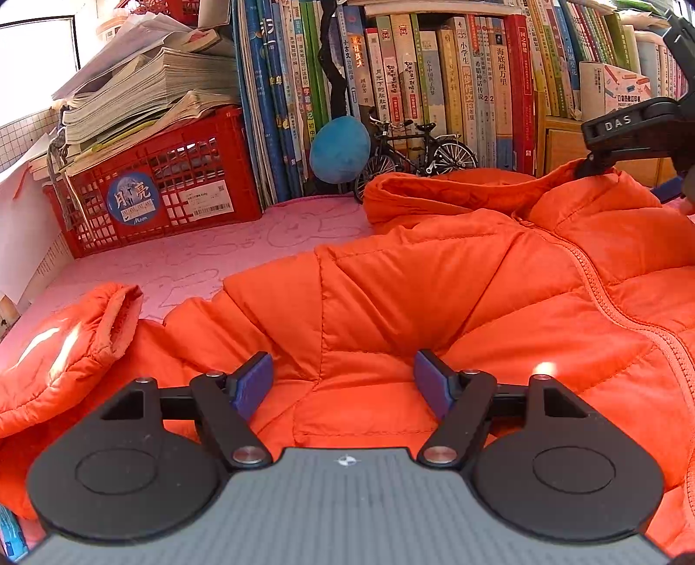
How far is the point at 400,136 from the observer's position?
361 mm

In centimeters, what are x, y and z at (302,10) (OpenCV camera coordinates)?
(-5.0, -30.6, 26.9)

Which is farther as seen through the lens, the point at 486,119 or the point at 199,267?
the point at 486,119

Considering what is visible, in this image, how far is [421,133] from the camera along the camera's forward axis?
36.9 centimetres

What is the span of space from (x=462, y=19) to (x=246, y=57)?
26.4cm

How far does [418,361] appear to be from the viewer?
13.9 cm

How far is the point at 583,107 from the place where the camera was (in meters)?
0.327

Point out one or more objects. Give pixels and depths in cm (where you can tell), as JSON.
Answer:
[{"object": "sleeve", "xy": [65, 356]}, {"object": "model bicycle", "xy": [413, 157], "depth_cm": 37.3}, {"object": "red plastic crate", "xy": [165, 191], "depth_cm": 36.2}, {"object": "pink towel", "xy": [182, 260], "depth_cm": 31.6}, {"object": "blue plush", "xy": [339, 150], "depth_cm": 32.4}, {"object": "orange puffy jacket", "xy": [391, 296], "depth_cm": 16.7}]

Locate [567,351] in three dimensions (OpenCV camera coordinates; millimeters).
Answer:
(98, 31, 118)

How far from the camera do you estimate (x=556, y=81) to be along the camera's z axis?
33.0 cm

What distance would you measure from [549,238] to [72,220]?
60.2cm

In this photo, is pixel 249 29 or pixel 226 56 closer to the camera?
pixel 249 29

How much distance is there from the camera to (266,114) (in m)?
0.328

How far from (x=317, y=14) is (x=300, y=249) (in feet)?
0.910

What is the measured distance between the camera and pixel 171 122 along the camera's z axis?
24.3cm

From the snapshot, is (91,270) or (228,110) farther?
(91,270)

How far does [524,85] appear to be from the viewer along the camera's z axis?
295 mm

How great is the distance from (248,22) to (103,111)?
0.638 ft
